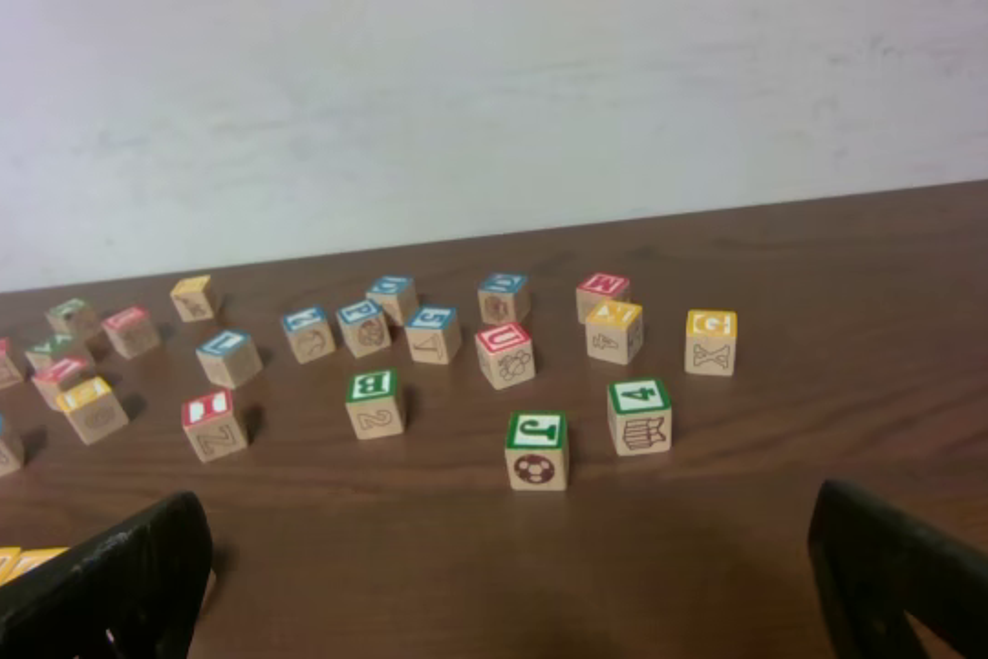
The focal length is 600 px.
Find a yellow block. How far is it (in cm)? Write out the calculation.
Pixel: (708, 323)
Opposite edges: (687, 322), (736, 325)
Span in the image = √((736 - 687)² + (325 - 322)²) = 49 px
Physical span ≈ 3.0 cm
Depth = focal length × physical span / span in the image = 600 × 3.0 / 49 = 36.7 cm
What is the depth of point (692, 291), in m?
0.475
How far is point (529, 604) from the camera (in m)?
0.265
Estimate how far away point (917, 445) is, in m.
0.310
